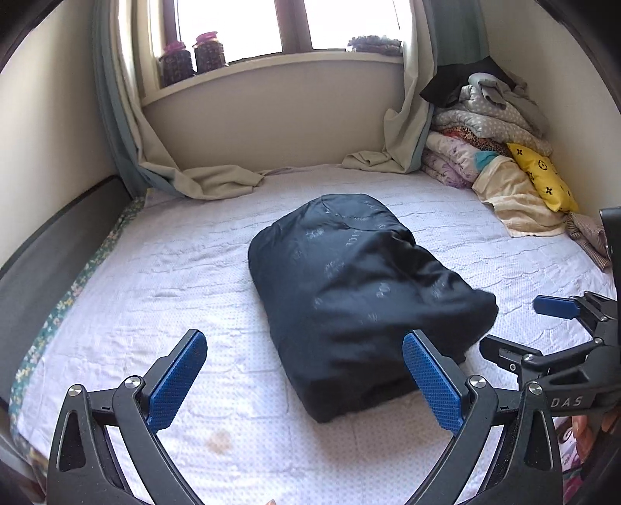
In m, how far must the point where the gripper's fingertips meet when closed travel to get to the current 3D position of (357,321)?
0.102

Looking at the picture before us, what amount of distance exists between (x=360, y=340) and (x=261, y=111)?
0.938m

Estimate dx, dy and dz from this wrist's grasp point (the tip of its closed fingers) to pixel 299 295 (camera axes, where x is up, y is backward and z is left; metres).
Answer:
(-0.001, -0.142, 0.004)

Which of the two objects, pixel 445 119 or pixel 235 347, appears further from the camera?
pixel 445 119

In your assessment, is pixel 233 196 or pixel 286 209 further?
pixel 233 196

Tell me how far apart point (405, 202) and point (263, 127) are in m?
0.636

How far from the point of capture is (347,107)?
83.0 centimetres

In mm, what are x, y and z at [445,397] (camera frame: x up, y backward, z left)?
(-48, -66, -51)

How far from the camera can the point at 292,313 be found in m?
0.265

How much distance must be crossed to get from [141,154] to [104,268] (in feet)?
1.526

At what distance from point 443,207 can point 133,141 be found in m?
1.117

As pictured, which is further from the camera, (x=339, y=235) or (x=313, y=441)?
(x=339, y=235)

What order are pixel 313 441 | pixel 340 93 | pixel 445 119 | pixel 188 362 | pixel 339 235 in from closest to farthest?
pixel 188 362, pixel 313 441, pixel 339 235, pixel 445 119, pixel 340 93

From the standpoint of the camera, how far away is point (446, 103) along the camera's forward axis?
0.605m

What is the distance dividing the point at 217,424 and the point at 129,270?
20.64 inches

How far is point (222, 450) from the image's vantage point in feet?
0.682

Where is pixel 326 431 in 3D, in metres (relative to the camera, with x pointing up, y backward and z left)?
(-0.189, -0.222, -0.026)

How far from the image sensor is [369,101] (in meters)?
0.812

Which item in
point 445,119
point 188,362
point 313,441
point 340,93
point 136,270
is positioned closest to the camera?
point 188,362

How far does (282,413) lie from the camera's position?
0.805ft

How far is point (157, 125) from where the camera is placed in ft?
2.519

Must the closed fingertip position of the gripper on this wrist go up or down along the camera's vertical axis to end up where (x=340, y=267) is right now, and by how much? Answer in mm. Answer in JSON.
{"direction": "up", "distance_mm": 31}

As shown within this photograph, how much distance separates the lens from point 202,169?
33.71 inches

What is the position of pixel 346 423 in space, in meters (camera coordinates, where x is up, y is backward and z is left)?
(-0.181, -0.227, -0.049)

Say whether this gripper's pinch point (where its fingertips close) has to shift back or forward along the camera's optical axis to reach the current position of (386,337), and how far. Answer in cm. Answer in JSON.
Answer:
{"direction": "forward", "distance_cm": 6.9}

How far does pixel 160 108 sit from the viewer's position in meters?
0.726

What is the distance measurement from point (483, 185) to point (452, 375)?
772 mm
